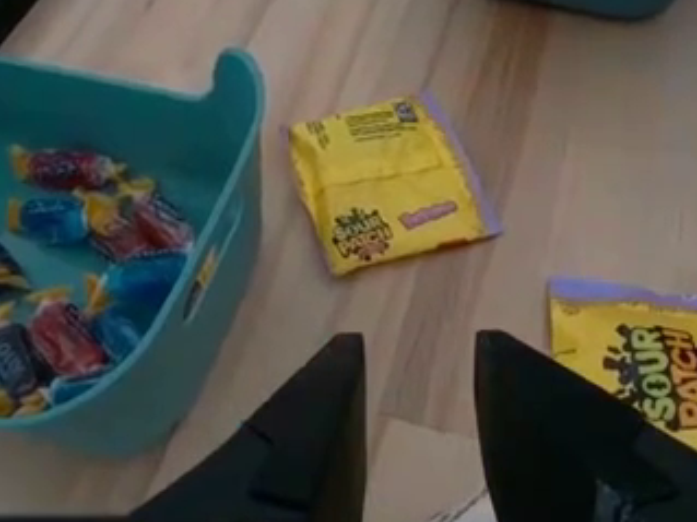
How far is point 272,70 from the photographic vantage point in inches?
13.63

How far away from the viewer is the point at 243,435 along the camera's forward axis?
2.84 inches

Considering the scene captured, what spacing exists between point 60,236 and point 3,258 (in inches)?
0.90

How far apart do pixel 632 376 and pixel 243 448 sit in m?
0.200

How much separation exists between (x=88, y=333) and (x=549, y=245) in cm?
18.1

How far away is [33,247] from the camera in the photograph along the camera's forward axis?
29.1 centimetres

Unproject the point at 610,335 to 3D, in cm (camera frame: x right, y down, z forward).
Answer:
(9.2, 2.6, 24.9)

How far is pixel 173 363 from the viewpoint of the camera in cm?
21.4

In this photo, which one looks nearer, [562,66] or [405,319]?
[405,319]

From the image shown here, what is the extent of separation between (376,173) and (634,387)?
5.06 inches

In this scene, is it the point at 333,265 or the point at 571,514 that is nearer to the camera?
the point at 571,514

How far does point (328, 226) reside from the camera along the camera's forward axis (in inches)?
11.12

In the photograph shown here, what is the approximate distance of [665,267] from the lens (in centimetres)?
27.5

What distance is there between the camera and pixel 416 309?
0.893 feet

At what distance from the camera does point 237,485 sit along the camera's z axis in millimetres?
62

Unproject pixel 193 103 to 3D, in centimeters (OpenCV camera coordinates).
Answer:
(-5.9, -6.0, 26.7)

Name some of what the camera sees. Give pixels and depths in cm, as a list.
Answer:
- teal bin (1, 289): 27.5 cm

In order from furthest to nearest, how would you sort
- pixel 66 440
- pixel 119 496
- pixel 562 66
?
pixel 562 66 → pixel 119 496 → pixel 66 440
